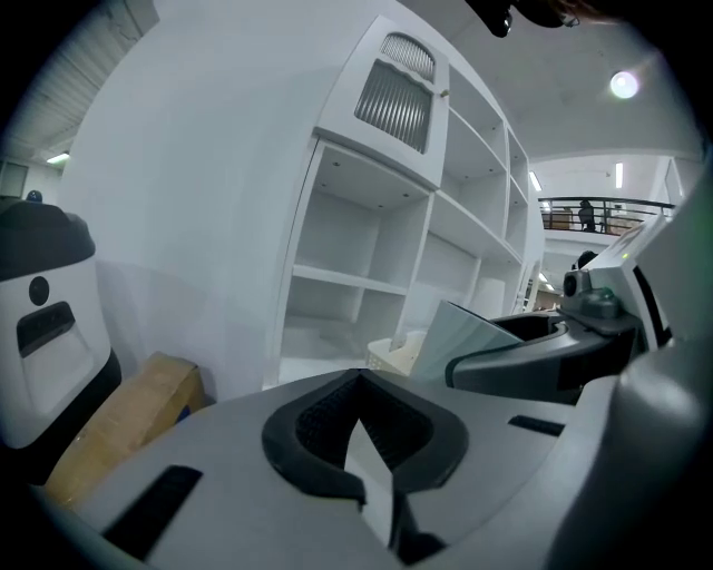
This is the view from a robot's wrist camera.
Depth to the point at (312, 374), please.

roughly 37.1 centimeters

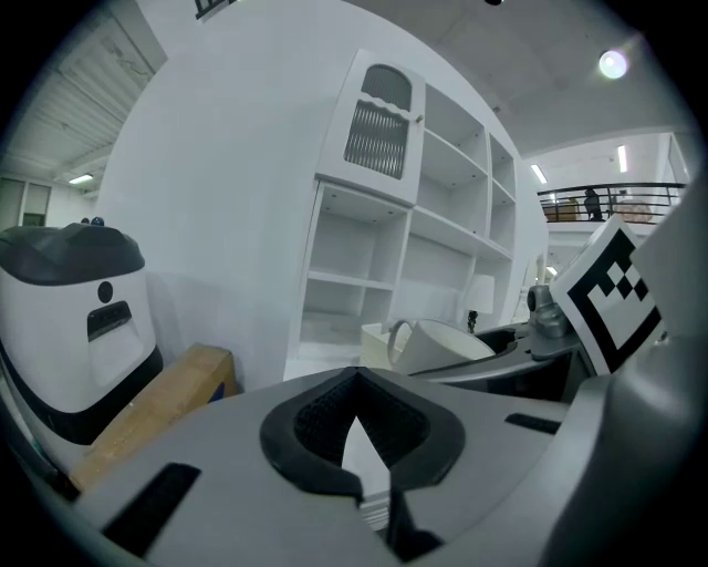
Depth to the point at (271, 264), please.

roughly 61.8 centimeters

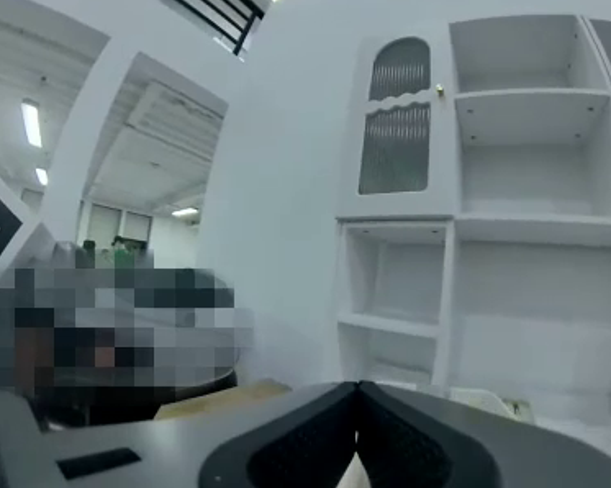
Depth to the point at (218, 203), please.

roughly 162.7 centimeters

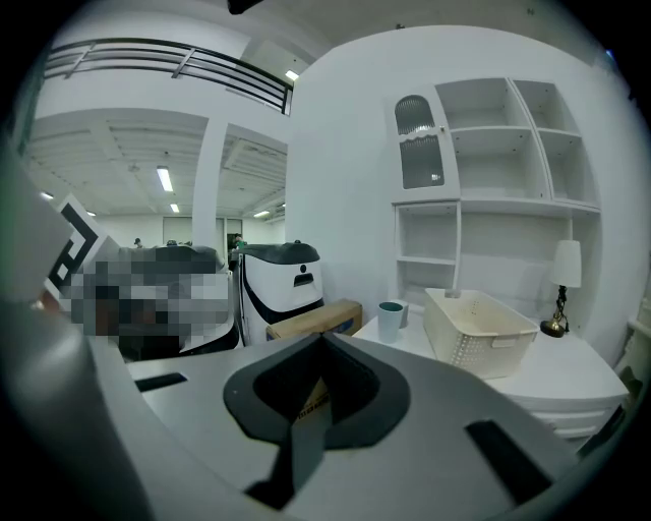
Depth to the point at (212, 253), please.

roughly 62.1 centimeters

